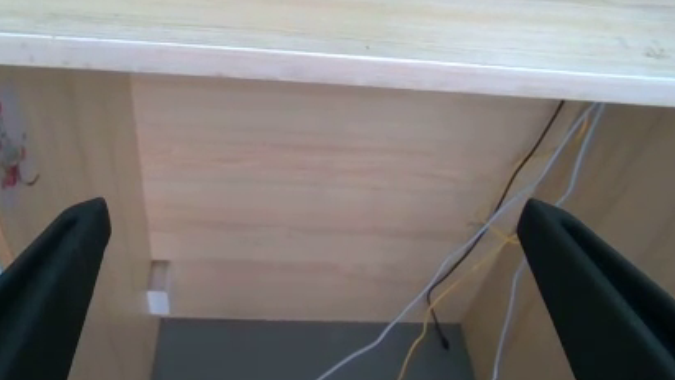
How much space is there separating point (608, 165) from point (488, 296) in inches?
16.96

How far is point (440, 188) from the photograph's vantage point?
41.75 inches

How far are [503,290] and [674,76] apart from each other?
37.08 inches

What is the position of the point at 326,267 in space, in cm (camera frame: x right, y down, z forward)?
(-2.7, 17.0, 117.8)

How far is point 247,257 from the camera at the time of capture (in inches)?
44.45

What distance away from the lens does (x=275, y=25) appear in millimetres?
278

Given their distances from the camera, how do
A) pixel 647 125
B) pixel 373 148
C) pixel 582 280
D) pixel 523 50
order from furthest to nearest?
pixel 373 148 → pixel 647 125 → pixel 523 50 → pixel 582 280

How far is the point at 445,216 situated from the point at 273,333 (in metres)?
0.484

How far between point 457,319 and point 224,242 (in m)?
0.624

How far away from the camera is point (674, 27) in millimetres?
381

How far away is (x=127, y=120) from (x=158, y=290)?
39.5cm

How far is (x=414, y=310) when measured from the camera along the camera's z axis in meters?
1.302

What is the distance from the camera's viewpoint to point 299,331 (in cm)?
127.2

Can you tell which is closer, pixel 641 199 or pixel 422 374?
pixel 641 199

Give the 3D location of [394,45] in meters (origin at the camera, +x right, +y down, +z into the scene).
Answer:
(0.027, -0.070, 0.277)

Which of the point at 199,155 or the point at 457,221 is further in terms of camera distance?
the point at 457,221

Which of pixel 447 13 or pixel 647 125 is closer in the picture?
pixel 447 13

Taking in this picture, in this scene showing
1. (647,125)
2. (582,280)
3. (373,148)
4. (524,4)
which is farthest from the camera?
(373,148)

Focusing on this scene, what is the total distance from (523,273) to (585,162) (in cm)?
26.5

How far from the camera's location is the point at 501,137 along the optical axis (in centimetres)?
99.5

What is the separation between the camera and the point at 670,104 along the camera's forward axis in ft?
0.971

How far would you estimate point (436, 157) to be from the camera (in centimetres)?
100.9

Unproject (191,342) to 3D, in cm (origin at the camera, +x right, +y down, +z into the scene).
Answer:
(-33.5, 35.1, 119.5)
